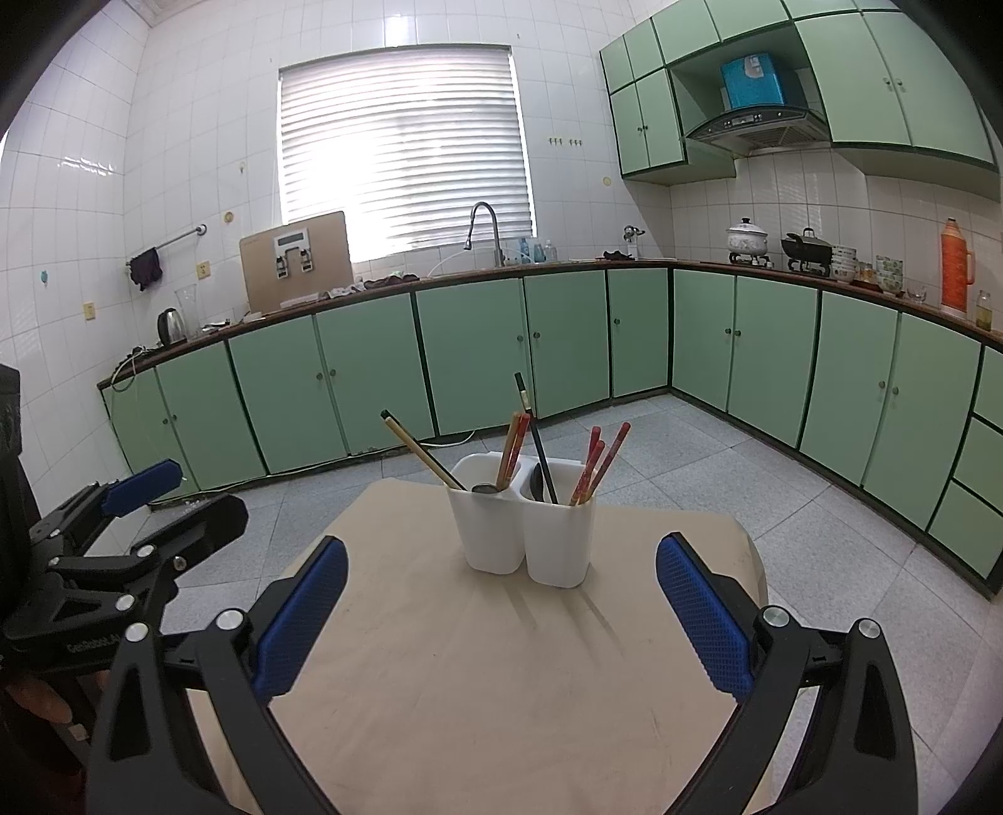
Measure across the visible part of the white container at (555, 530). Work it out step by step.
Physical span: about 6.8 cm
Opposite edges: (523, 522), (593, 522)
Span in pixels = 593 - 523 = 70 px
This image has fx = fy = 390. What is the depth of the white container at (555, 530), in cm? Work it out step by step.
Distance from the camera = focal length * physical span / span in pixels = 390 * 6.8 / 70 = 37.9 cm
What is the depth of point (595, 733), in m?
0.231
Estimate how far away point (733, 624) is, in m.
0.066
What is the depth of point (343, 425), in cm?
165.8
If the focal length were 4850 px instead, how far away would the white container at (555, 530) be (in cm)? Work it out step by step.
Distance from the camera = focal length * physical span / span in pixels = 4850 * 6.8 / 70 = 471.1 cm
